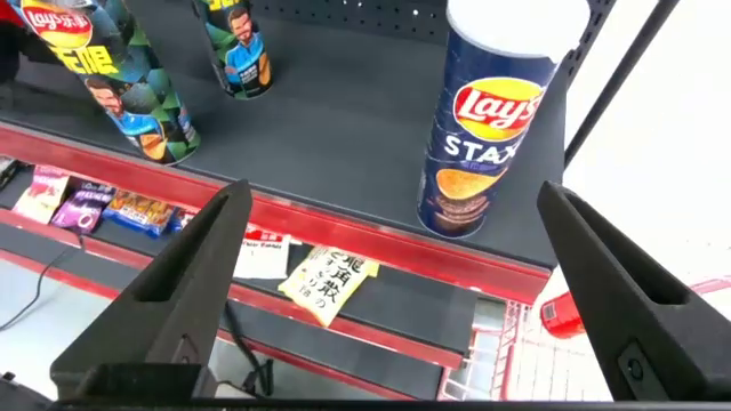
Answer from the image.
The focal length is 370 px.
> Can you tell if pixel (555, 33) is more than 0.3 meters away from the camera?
nope
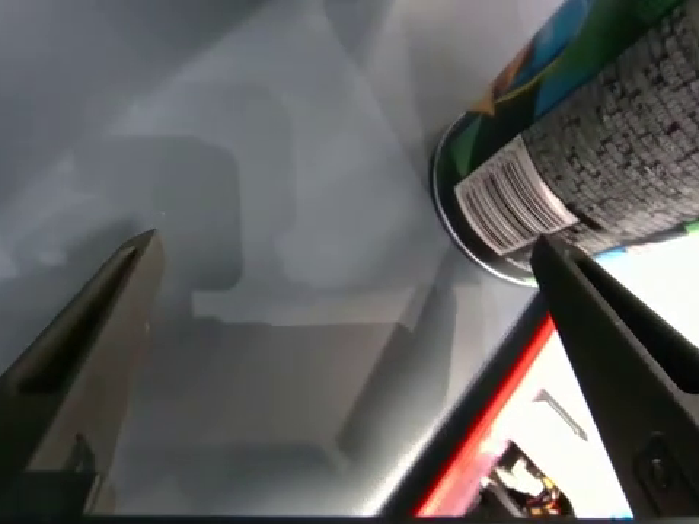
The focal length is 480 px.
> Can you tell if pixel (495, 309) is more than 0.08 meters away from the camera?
yep
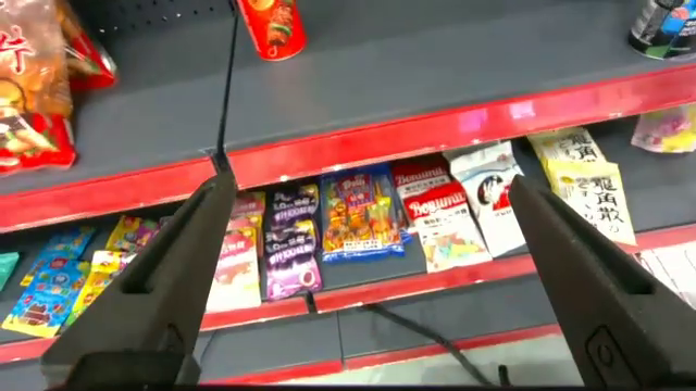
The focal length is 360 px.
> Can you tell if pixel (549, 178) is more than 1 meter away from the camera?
nope
